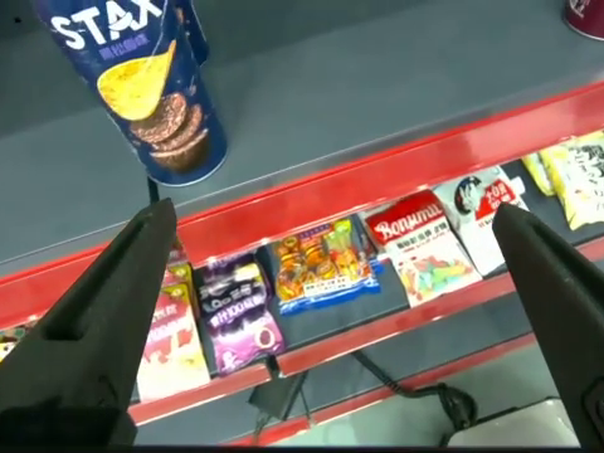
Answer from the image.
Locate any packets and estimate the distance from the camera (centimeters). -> 321,269, 66 centimetres
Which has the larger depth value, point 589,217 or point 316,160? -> point 589,217
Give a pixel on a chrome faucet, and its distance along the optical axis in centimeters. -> The camera can't see the chrome faucet from here.
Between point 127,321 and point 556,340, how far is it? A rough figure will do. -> 10 centimetres
